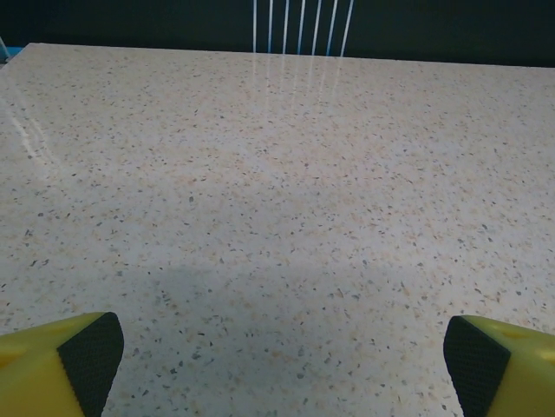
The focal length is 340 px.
- Teleop check — nudging the hand 0.2 m forward, would it still be short of the thin slit at (332, 23)? Write 1 for yes and 0 for no.
- 1
- Up or down relative to the camera picture to get the arm pointing at the thin slit at (332, 23)?
- up
- Exercise: find the lateral displacement from the fingertips to the thin slit at (332, 23).
- 0.058 m right
